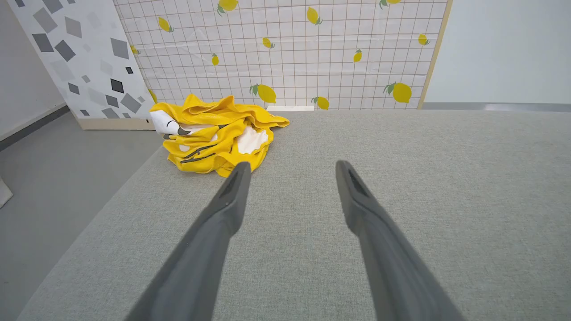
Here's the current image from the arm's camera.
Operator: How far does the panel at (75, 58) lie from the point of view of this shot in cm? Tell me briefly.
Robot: Somewhere near 96.5 centimeters.
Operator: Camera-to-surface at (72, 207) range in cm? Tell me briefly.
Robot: Maybe 78.9 centimeters.
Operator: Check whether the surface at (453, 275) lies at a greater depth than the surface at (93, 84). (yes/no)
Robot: no
